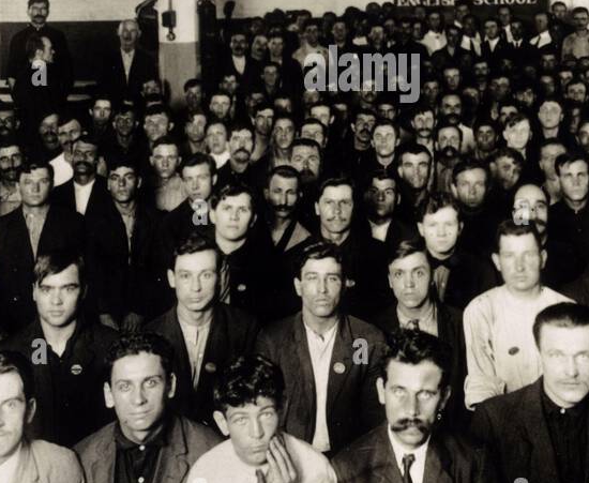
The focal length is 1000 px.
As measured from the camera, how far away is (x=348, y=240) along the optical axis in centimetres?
412

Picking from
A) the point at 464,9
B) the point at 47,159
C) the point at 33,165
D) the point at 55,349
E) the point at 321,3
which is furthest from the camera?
the point at 321,3

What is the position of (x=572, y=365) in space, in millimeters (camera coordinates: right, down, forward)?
(836, 371, 3019)

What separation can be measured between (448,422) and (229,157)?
271 cm

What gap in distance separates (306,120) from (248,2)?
262 inches

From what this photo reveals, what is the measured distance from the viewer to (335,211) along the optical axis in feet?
13.4

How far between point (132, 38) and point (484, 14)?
4.48 metres

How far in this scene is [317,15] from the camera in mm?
11381

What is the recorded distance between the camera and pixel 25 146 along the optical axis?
5.47 metres

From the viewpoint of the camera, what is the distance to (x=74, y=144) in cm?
521

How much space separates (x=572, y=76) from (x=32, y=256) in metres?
3.87

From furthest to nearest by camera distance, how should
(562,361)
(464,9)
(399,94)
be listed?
(464,9) > (399,94) > (562,361)

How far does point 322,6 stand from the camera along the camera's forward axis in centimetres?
1168

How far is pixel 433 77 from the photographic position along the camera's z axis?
7070 mm

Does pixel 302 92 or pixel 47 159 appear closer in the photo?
pixel 47 159

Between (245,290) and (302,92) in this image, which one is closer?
(245,290)

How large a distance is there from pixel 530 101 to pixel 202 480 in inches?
151

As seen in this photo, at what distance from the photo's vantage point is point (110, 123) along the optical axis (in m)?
6.25

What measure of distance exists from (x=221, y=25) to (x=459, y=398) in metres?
7.58

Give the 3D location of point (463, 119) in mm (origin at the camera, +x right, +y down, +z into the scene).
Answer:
(1046, -756, 6108)

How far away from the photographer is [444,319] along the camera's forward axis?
366cm

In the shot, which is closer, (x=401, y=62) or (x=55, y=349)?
(x=55, y=349)

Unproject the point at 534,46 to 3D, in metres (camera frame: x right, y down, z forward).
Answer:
(2.15, -1.74, 8.71)
